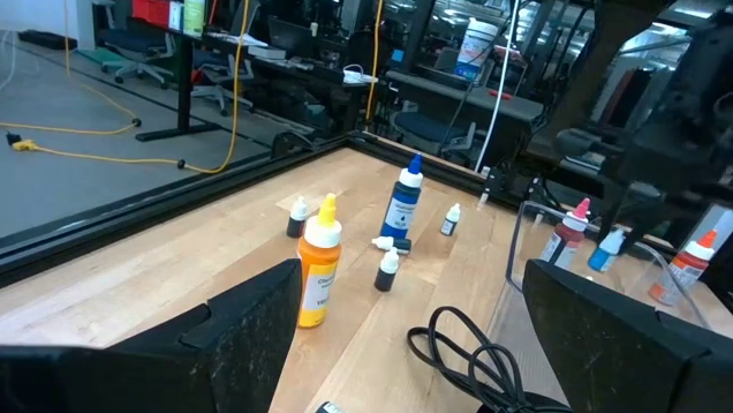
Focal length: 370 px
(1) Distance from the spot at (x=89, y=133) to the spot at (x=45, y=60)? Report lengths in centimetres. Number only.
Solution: 180.5
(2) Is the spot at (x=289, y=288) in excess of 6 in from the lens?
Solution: no
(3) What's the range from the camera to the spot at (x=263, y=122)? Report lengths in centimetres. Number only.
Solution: 364.2
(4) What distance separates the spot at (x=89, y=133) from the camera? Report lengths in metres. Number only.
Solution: 2.455
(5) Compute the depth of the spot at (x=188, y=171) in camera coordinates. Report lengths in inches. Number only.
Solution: 92.6
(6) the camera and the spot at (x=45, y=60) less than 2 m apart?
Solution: no
